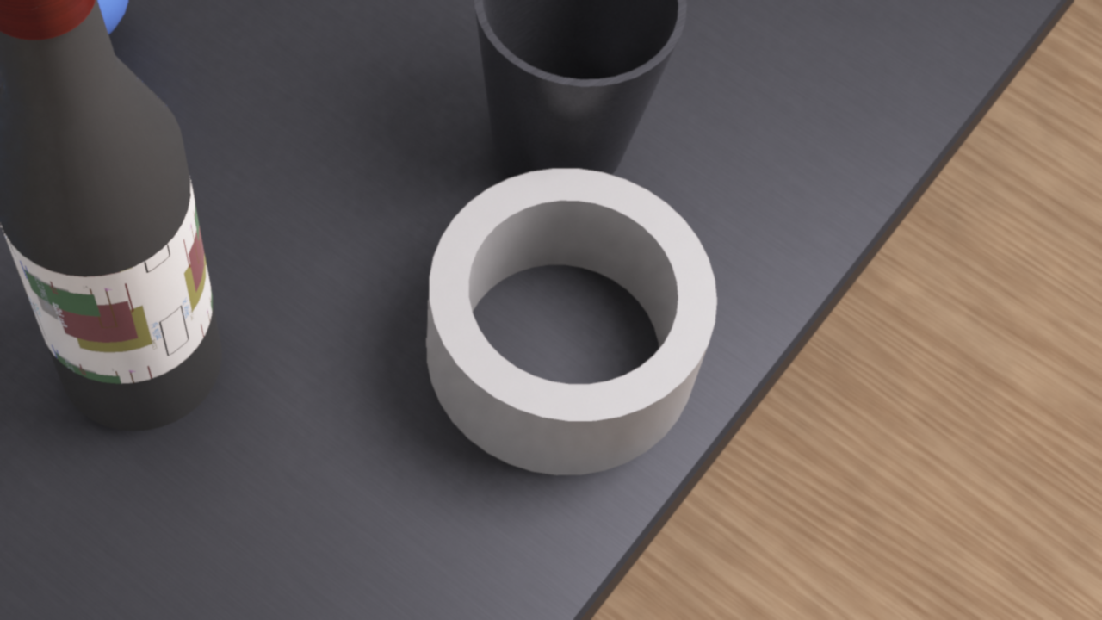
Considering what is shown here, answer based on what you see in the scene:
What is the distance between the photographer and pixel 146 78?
2.292 feet

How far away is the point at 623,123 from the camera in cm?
64.3

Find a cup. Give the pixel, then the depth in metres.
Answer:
(576, 48), 0.692 metres

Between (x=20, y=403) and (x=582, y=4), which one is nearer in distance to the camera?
(x=20, y=403)

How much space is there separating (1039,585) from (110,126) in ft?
3.52

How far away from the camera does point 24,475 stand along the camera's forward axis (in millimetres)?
613

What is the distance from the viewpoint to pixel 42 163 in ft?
1.59

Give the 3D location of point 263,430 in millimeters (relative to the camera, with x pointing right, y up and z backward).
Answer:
(-106, -45, -629)

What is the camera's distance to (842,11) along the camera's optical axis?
746mm

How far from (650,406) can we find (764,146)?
162mm

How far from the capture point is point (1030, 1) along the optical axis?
29.86 inches

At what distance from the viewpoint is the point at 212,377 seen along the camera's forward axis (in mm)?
630

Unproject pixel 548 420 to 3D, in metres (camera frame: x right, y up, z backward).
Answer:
(-0.001, -0.038, -0.590)

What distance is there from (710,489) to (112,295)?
914 millimetres

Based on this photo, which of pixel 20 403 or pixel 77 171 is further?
pixel 20 403

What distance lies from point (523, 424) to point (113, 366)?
14.2cm

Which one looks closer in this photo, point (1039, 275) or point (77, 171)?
point (77, 171)

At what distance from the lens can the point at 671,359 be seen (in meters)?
0.60
